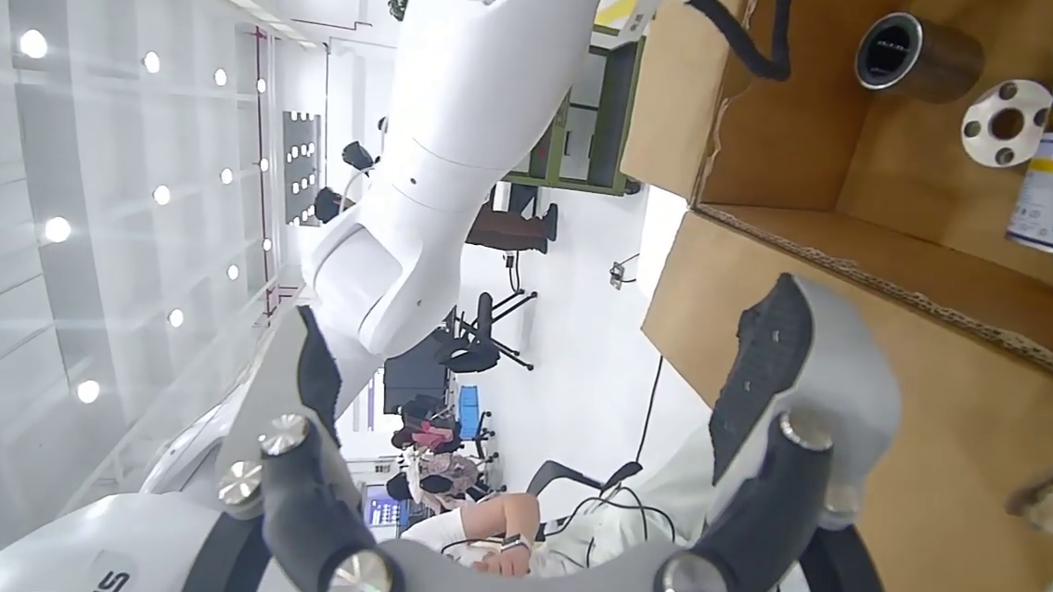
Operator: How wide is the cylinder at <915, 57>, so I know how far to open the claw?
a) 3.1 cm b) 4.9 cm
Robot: b
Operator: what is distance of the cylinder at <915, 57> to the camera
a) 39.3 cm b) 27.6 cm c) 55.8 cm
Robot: b
